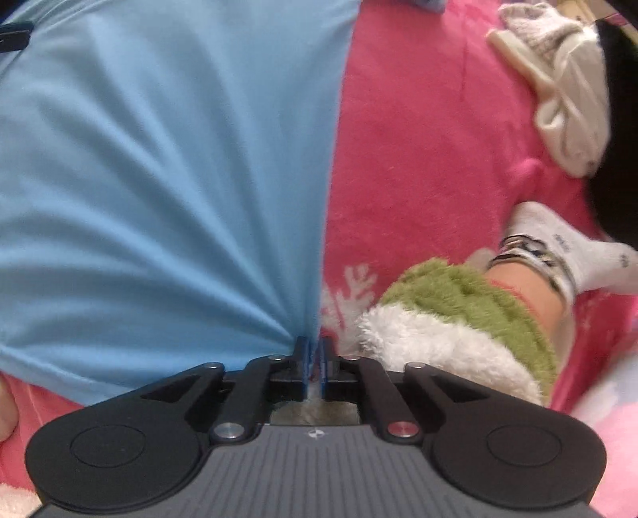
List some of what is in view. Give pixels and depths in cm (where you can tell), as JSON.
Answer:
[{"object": "fuzzy pink bedspread", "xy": [419, 159], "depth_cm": 14.4}, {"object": "white patterned sock", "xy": [558, 247]}]

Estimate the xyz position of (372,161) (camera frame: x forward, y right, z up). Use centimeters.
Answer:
(13.4, 2.3, 5.5)

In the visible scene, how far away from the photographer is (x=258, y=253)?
0.374ft

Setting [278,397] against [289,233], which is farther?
[289,233]

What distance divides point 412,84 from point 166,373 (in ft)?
0.642

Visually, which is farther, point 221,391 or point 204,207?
point 204,207

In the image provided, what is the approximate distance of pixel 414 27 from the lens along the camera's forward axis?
14.9 centimetres

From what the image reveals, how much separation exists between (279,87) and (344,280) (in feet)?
0.307

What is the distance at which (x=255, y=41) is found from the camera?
0.110 m

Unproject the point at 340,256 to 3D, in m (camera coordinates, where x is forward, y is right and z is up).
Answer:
(0.128, 0.007, 0.008)

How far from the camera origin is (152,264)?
9.8 centimetres

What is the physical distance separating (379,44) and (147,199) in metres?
0.156

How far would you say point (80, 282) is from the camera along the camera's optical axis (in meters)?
0.088

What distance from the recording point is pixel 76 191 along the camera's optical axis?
0.087 meters

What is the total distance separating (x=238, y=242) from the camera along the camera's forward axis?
0.111 metres

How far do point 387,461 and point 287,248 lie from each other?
88 mm

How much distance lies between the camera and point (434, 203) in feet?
0.485

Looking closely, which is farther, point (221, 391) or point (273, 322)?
point (273, 322)
